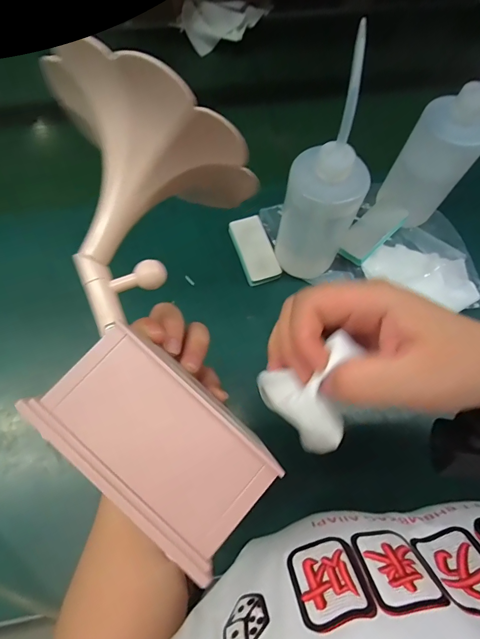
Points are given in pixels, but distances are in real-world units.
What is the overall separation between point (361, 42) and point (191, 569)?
0.36 m

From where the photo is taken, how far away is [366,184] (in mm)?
355

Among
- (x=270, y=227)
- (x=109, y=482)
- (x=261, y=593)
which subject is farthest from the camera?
(x=270, y=227)

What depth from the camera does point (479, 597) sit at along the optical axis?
0.21 metres

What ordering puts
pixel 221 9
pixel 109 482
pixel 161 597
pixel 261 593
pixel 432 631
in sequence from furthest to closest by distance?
pixel 221 9
pixel 161 597
pixel 261 593
pixel 432 631
pixel 109 482

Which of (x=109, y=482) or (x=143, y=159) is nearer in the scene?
(x=109, y=482)

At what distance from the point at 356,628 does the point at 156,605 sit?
0.621 ft

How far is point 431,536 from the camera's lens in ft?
0.81

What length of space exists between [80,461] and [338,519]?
0.19 metres

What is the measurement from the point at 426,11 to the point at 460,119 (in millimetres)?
462

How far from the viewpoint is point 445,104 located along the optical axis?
0.39 metres

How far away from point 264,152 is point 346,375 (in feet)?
1.59

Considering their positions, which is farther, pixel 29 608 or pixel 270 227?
pixel 270 227

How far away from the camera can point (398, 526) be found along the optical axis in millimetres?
258

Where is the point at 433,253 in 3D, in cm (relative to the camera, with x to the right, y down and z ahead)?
(24.5, -8.4, 47.3)

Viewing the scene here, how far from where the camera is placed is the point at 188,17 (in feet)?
2.10

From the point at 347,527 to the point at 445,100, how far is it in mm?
414

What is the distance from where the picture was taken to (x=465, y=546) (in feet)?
0.77

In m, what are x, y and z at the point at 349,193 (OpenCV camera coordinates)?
(0.105, -0.121, 0.358)

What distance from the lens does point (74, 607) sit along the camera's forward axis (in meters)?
0.30

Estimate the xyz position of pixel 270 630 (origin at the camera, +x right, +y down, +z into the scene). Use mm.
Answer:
(17, 167, 201)

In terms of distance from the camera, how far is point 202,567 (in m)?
0.15

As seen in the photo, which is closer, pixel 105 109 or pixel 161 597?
pixel 105 109
